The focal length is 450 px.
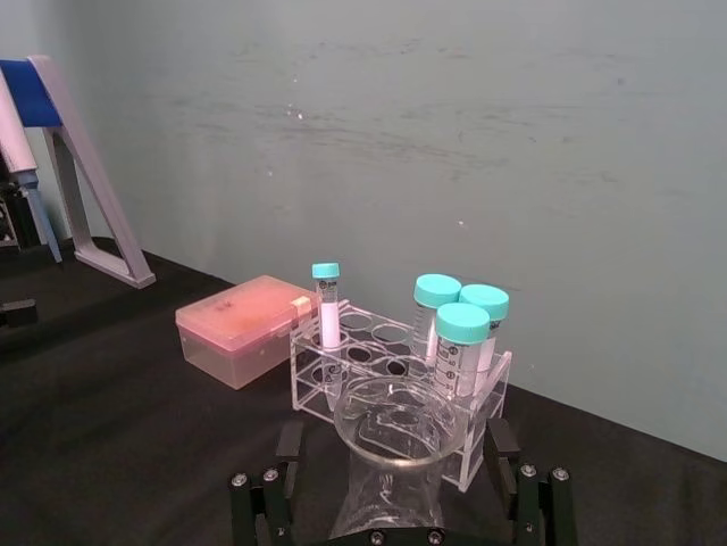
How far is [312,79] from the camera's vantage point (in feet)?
2.50

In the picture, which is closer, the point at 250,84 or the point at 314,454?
the point at 314,454

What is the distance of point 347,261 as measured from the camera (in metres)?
0.86

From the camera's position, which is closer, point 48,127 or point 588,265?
point 48,127

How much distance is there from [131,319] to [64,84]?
28.3cm

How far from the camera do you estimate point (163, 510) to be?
29.0cm

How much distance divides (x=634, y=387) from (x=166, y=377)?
2.033ft

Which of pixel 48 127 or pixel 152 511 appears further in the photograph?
pixel 48 127

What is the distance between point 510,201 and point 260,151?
500 millimetres

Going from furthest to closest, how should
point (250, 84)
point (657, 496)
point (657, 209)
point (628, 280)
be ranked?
point (250, 84), point (628, 280), point (657, 209), point (657, 496)

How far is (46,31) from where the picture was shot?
3.818 feet

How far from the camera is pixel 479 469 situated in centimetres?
32.8

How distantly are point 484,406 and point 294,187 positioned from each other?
2.125 ft

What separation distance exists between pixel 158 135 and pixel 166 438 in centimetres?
90.2

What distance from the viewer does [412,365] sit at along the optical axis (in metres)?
0.35

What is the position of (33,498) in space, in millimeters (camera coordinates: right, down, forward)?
(-218, 149, 294)

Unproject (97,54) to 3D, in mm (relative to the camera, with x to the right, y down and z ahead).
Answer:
(-645, -534, 1076)

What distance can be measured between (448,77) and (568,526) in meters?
0.63

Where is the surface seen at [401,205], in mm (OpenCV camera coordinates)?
(65, -115, 748)

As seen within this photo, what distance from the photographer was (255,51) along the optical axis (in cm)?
81.2

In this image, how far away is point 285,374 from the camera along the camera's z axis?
0.42 m

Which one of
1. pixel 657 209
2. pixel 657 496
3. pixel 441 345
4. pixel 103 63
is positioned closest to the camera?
pixel 441 345

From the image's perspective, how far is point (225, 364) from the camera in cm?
39.5
